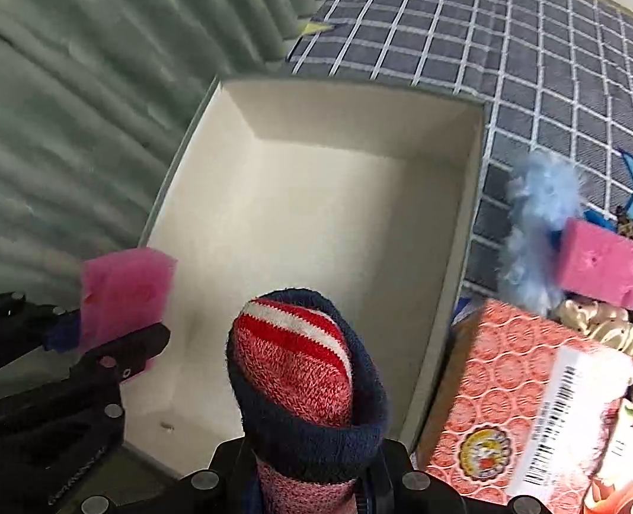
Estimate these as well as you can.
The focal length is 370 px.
Would the spot at <368, 12> be more than 20 centimetres from the camera in this shot? Reply YES or NO.
Answer: YES
What's the distance to the spot at <426, 420> from the camera position? Tell me briefly.
Answer: Depth: 16.7 centimetres.
Is the spot at <203, 425> less than 60 centimetres from the camera? Reply YES or NO.
Answer: YES
Order the spot at <64, 457> and the spot at <331, 159> by distance to the camera: which is closest? Answer in a sentence.
Answer: It looks like the spot at <64, 457> is nearer.
How far is the spot at <368, 12> to the spot at <331, 159>? Tell me briefly.
Answer: Best guess: 23.2 centimetres.
How far off is the spot at <218, 302> from whoever took this picture? Answer in a sentence.
Answer: It's 31.3 centimetres away.
